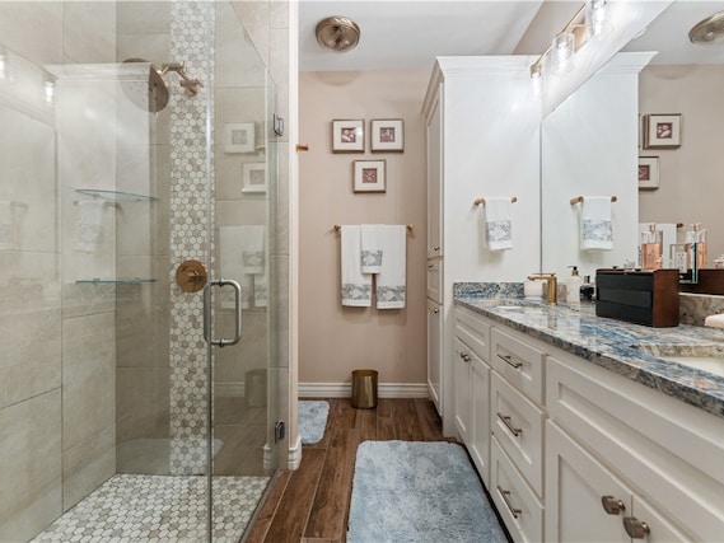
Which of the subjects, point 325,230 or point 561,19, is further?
point 325,230

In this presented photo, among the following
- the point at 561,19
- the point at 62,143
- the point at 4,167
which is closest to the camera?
the point at 4,167

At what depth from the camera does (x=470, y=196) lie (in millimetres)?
2212

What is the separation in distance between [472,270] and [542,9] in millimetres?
1689

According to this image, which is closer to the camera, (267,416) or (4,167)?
(4,167)

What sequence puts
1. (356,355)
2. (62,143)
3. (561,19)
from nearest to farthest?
(62,143)
(561,19)
(356,355)

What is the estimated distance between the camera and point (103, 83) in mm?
1585

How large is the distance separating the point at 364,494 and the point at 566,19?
8.62 ft

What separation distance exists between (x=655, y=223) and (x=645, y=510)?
1153 mm

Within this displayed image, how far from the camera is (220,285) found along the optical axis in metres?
1.40

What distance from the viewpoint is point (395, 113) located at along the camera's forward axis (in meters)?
2.89

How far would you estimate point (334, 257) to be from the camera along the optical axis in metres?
2.91

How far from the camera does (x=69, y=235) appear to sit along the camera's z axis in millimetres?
1457

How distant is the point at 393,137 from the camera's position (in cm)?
286

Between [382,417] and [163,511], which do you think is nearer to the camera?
[163,511]

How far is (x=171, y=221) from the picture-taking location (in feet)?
5.06

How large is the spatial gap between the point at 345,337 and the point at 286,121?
168 centimetres

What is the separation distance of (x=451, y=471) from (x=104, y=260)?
1855 millimetres

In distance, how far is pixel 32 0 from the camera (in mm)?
1304

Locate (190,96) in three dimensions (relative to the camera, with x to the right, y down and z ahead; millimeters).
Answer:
(-721, -738, 1543)

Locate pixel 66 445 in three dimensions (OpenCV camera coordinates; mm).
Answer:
(-1165, 688, 1457)

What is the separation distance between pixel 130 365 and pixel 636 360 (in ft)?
6.02

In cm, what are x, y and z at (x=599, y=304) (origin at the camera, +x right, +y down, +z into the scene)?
(93, 13, 141)
